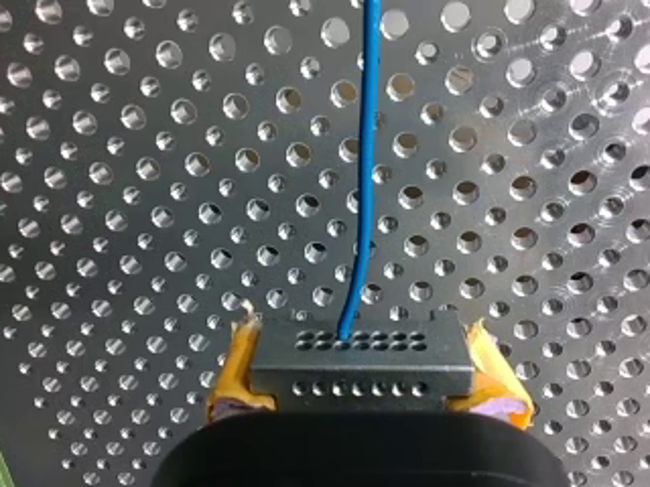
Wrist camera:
In camera coordinates, the point at 393,232 has a depth of 23 cm.
The distance between the lens and the point at 281,134 is 23 cm.
In this image, the depth of the point at 533,183 is roughly 22 cm.
Measured in 3D, the distance from the point at 281,134 to the point at 189,161 is 4 cm.
The distance separating the point at 533,183 and the point at 384,104 is roughly 6 cm.
The z-distance from the camera to the point at 11,264 is 27 cm.
From the lens, the point at 189,161 is about 24 cm away.
The direct distance between the point at 29,29 and the point at 393,232 works out to 15 cm.
